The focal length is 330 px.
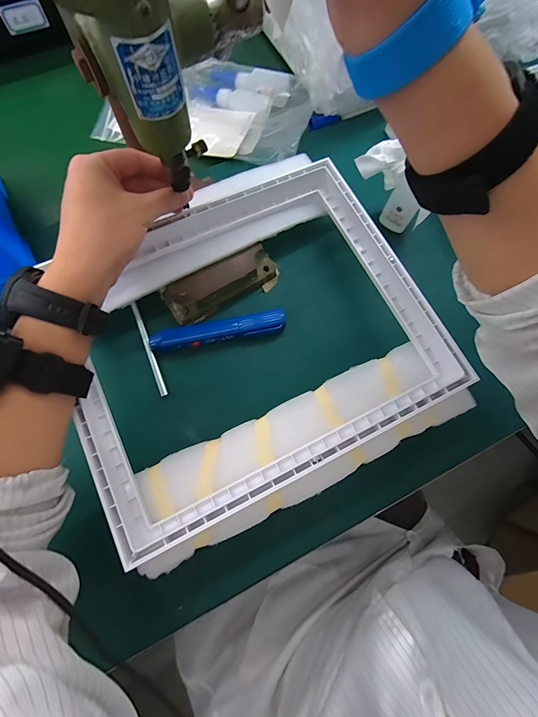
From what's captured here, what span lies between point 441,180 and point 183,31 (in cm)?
18.1

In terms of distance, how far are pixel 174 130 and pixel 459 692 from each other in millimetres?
416

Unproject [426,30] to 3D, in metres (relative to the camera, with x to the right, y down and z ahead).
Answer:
(0.063, -0.130, 0.132)

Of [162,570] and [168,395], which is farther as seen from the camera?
[168,395]

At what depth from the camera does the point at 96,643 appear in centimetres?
23.7

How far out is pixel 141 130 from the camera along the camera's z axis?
9.15 inches

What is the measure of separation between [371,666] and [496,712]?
96 millimetres

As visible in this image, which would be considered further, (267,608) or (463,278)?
(267,608)

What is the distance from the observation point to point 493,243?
0.19m

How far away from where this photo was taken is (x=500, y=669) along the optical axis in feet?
0.64

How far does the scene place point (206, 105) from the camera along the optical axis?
45.1 cm

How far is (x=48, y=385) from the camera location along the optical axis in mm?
232

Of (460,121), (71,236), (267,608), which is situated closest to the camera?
(460,121)

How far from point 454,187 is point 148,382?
302mm

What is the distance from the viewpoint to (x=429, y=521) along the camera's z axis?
0.52 metres

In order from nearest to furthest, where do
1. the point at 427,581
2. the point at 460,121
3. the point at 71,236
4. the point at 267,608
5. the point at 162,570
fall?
the point at 460,121
the point at 71,236
the point at 162,570
the point at 427,581
the point at 267,608

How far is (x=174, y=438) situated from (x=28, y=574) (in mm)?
144

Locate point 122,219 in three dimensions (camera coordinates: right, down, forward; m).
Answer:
(-0.108, -0.102, 0.244)

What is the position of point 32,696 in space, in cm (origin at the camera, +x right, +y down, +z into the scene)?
(-11.5, 16.4, 16.1)

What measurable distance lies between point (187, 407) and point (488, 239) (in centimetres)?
28.3

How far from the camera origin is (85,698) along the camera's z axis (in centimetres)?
18.5

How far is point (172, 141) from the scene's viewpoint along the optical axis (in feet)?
0.80

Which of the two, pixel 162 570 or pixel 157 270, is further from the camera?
pixel 157 270
